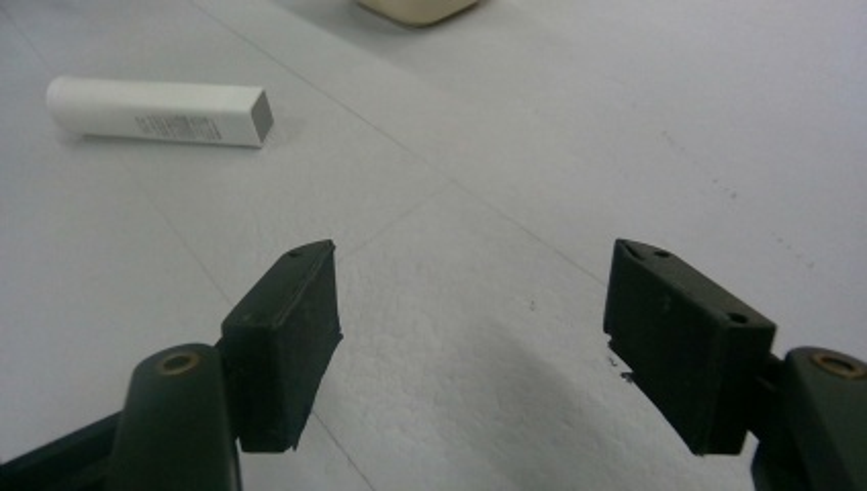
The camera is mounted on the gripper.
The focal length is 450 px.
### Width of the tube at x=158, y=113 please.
2.4 centimeters

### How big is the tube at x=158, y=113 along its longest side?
9.2 centimeters

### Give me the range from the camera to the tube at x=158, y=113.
18.2 centimeters

